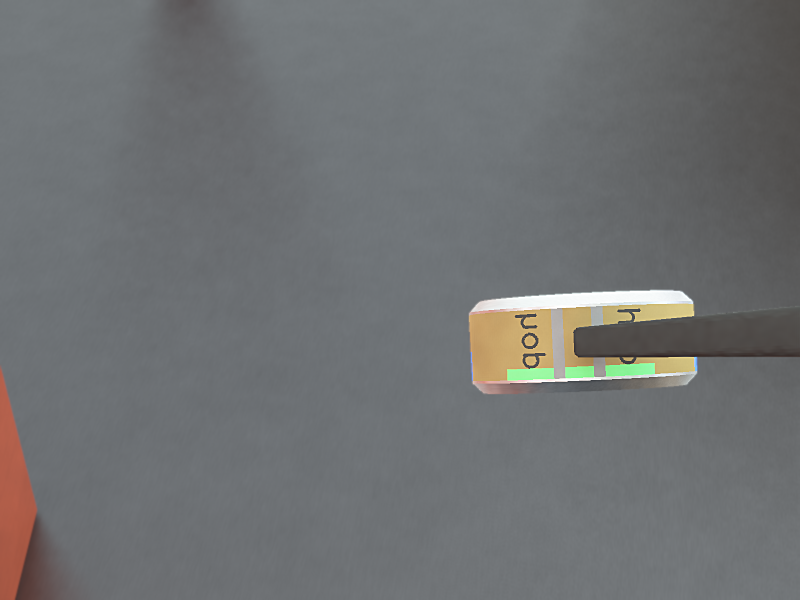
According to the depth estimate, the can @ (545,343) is 0.512 metres from the camera.
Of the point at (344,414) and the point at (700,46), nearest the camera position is the point at (344,414).
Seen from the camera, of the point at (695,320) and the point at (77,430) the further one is the point at (77,430).
